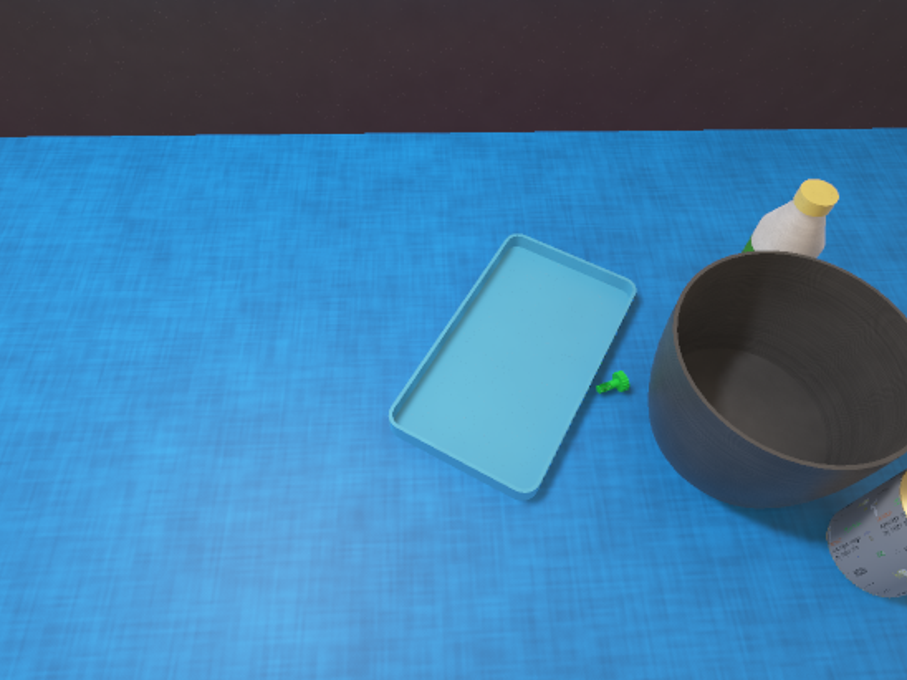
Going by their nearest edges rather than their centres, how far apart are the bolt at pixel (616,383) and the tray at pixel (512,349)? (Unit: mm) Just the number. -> 5
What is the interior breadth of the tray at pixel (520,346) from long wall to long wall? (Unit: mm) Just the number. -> 138
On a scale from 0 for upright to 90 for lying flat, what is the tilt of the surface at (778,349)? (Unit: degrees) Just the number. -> 14
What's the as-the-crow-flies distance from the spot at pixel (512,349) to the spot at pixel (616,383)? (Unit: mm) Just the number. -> 102
